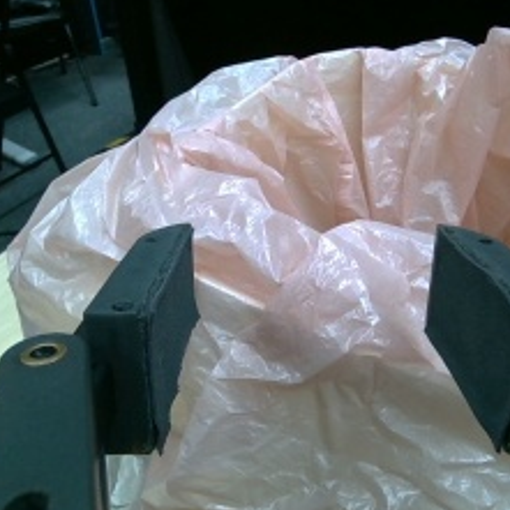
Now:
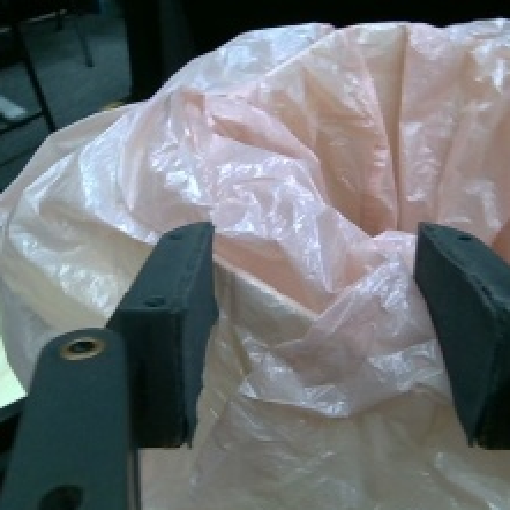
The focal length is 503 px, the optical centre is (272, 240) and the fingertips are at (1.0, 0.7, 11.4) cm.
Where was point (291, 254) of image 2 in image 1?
[245, 253]
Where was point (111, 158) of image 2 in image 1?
[97, 196]
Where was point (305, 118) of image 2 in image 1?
[271, 142]
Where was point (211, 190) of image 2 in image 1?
[178, 211]
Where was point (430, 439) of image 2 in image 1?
[375, 397]
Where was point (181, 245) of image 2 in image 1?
[156, 248]
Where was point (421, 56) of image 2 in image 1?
[376, 77]
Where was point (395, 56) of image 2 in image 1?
[353, 79]
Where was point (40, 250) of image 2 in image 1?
[46, 280]
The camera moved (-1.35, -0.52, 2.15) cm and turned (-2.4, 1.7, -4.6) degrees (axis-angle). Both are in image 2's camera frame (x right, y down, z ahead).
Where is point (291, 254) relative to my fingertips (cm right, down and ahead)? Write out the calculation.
In image 1: (245, 253)
Lens distortion: small
Without the rotation = (245, 253) rotated by (2.4, -1.7, 4.6) degrees = (230, 229)
Parallax in x = 230 - 291 = -61 px
Pixels from centre = 230 - 272 = -42 px
Depth = (focal length · move right - pixels from centre · move ahead) / parallax = (503 · (-1.35) - (-42) · 2.15) / (-61) = (-679.05 - (-90.3)) / (-61) = -588.75 / (-61) = 9.7 cm
Right of the camera = (x - centre x) · depth / focal length = (291 - 272) · 9.7 / 503 = 0.4 cm
Down from the camera = (y - centre y) · depth / focal length = (254 - 240) · 9.7 / 503 = 0.3 cm
Offset = (right, down, depth) - fingertips = (0.4, 0.3, 9.7) - (1.0, 0.7, 11.4) = (-0.6, -0.4, -1.7) cm
Between the fingers? yes
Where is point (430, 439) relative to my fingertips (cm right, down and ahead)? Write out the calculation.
In image 1: (375, 397)
Lens distortion: small
Without the rotation = (375, 397) rotated by (2.4, -1.7, 4.6) degrees = (347, 380)
Parallax in x = 347 - 430 = -83 px
Pixels from centre = 347 - 272 = 75 px
Depth = (focal length · move right - pixels from centre · move ahead) / parallax = (503 · (-1.35) - 75 · 2.15) / (-83) = (-679.05 - 161.25) / (-83) = -840.3 / (-83) = 10.1 cm
Right of the camera = (x - centre x) · depth / focal length = (430 - 272) · 10.1 / 503 = 3.2 cm
Down from the camera = (y - centre y) · depth / focal length = (439 - 240) · 10.1 / 503 = 4.0 cm
Offset = (right, down, depth) - fingertips = (3.2, 4.0, 10.1) - (1.0, 0.7, 11.4) = (2.2, 3.3, -1.3) cm
Between the fingers? no
